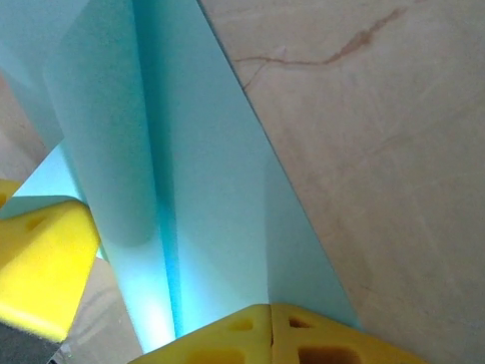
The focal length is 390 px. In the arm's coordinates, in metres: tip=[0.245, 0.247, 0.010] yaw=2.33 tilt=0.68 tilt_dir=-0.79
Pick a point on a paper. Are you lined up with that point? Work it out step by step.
Paper: pixel (201, 218)
Where the gripper would land if it went straight down: (277, 321)
Offset right in the picture ≈ -0.022 m
Offset up in the picture ≈ 0.022 m
Picture right, in the arm's axes = (cos(yaw), sin(yaw)) = (cos(2.33), sin(2.33)) = (-0.688, 0.725)
Picture up, in the arm's axes = (-sin(yaw), cos(yaw)) = (-0.725, -0.688)
Move = offset right · picture right + offset up · picture up = -0.022 · (-0.688, 0.725) + 0.022 · (-0.725, -0.688) = (-0.001, -0.031) m
Goal = tip + move = (0.245, 0.247) + (-0.001, -0.031) = (0.244, 0.216) m
Length of the move = √((-0.001)² + (-0.031)²) = 0.031 m
Lined up (within 0.02 m)? 0.031 ≥ 0.02, so no
